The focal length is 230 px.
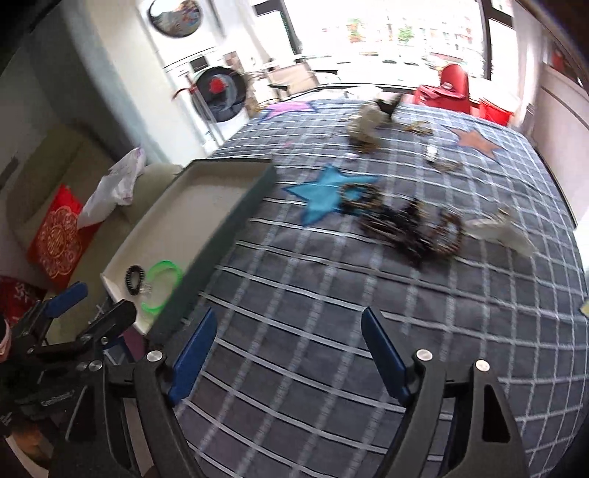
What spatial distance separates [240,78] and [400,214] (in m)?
1.896

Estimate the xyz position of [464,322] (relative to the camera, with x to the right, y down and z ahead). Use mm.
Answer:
(164, 66, 156)

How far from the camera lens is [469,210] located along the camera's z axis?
0.219 meters

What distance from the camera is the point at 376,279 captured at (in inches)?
8.24

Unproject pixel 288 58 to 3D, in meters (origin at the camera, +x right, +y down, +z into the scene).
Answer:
(0.000, -1.582, 1.351)

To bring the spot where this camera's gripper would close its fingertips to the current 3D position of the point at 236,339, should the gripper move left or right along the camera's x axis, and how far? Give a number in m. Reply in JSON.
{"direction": "left", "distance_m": 0.053}

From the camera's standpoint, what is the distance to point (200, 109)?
41.93 inches

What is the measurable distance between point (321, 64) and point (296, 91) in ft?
2.037

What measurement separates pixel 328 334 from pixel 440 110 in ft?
1.902

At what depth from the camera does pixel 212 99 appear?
1425 millimetres

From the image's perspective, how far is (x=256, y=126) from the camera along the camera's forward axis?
513 mm

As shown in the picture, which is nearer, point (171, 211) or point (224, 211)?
point (224, 211)

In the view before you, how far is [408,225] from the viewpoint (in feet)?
0.699

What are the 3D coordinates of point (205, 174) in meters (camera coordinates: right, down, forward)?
(-0.161, -0.150, 0.407)

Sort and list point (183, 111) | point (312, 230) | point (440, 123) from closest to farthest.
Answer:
point (312, 230)
point (440, 123)
point (183, 111)

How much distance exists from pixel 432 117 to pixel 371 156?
0.252 meters

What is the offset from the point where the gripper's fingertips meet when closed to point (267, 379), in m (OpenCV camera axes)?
(-0.020, 0.079, 0.052)

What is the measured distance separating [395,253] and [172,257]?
29.4cm

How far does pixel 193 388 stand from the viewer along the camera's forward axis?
18.7cm

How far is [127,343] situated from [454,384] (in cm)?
34.6

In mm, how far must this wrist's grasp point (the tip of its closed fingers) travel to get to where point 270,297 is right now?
103

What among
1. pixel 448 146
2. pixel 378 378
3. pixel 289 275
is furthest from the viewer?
pixel 448 146

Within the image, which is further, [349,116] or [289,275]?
[349,116]

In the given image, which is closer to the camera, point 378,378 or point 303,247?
point 378,378

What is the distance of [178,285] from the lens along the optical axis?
23.6 centimetres

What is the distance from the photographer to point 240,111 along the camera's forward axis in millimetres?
1650

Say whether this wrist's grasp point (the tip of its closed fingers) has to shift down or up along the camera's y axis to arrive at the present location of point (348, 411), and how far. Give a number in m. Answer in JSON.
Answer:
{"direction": "down", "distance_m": 0.095}
